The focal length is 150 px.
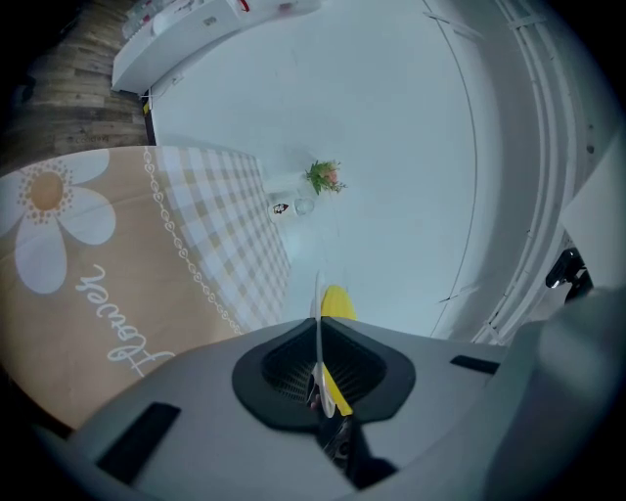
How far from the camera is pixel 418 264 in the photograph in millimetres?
884

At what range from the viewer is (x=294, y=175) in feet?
2.183

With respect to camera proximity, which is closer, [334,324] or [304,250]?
[334,324]

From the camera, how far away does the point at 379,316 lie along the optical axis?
3.587 feet

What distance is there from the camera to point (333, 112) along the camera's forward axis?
1.869 feet

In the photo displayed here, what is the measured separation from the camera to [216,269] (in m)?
0.266

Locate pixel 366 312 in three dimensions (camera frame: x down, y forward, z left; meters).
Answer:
(0.535, 1.076, -0.412)

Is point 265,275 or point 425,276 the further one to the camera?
point 425,276

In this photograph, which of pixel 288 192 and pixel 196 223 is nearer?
pixel 196 223

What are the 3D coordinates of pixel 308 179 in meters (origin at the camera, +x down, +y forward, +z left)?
(-0.320, 0.672, 0.029)

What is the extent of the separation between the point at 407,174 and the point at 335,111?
49.9cm

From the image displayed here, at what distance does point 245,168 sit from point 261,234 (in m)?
0.260

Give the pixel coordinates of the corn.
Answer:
[338,302]

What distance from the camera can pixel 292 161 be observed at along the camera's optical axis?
26.60 inches

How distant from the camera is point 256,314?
36.5 cm

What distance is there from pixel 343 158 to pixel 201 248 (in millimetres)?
712

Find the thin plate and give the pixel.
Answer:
[319, 312]

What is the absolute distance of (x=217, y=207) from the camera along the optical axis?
31.2cm

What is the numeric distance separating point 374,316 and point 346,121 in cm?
134.1
